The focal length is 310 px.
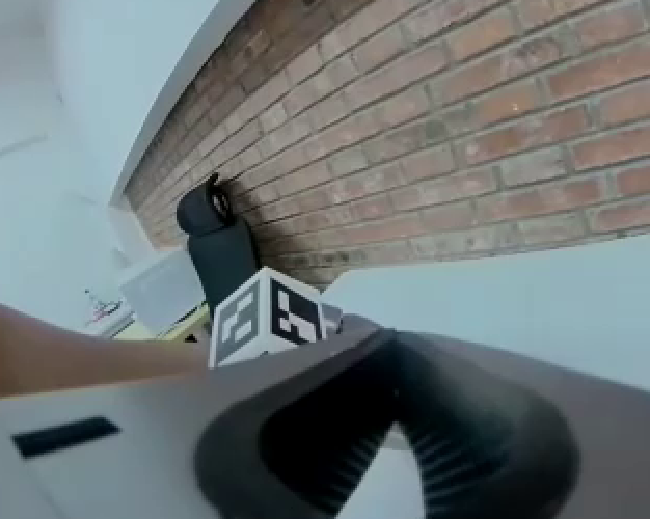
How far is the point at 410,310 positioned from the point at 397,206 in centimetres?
21.3

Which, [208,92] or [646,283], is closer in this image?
[646,283]

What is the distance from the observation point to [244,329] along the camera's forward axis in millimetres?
226

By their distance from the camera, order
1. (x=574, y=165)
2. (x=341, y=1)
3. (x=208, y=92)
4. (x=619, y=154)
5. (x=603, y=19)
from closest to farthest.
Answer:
(x=603, y=19) < (x=619, y=154) < (x=574, y=165) < (x=341, y=1) < (x=208, y=92)

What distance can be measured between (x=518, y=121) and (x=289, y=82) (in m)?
0.496

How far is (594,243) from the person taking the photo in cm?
39.5

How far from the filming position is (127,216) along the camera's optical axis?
216.6 cm

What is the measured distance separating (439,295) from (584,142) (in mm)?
368

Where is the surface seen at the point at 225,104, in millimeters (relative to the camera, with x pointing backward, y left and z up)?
(-840, 303, 421)

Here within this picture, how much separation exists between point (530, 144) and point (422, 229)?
0.286m

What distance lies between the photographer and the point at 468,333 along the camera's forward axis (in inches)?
17.37

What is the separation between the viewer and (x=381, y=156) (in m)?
0.591

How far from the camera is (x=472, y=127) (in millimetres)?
436

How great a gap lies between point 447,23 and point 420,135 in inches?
7.91

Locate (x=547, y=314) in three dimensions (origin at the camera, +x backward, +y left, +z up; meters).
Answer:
(-0.367, -0.294, -0.091)

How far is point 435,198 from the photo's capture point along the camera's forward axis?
562mm

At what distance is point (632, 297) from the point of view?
0.282 meters

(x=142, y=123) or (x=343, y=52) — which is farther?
(x=142, y=123)

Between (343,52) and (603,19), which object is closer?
(603,19)

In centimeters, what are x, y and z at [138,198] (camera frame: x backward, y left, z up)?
(-194.6, 119.8, 33.2)

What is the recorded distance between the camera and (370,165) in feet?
2.034

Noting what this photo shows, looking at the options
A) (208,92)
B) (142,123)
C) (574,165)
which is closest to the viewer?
(574,165)

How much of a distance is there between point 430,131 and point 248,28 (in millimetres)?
515
